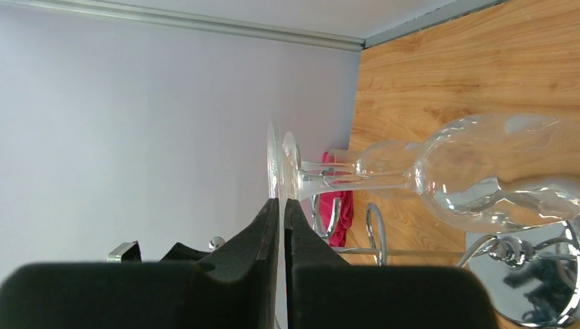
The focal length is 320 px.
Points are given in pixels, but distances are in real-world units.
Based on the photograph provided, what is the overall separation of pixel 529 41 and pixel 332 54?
572 mm

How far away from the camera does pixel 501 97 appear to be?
0.36 meters

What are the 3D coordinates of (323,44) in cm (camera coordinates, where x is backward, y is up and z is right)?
(-83.7, 31.4, 8.8)

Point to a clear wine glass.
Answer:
(507, 172)

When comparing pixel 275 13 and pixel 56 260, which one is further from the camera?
pixel 56 260

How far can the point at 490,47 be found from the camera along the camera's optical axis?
1.248ft

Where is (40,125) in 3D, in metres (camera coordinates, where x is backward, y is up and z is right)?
(-0.798, 0.096, -0.611)

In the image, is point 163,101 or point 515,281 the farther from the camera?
point 163,101

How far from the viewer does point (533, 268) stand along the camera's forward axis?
0.943 ft

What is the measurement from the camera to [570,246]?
25.7cm

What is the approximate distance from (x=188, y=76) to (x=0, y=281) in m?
0.74

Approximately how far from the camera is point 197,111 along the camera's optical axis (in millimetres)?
843

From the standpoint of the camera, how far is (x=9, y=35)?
0.75 metres

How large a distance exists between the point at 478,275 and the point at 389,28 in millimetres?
522

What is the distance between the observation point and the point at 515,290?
0.998 feet

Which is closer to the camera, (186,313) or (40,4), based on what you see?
(186,313)

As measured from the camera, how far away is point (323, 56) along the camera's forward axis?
2.813ft

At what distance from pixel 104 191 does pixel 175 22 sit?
1.545 feet
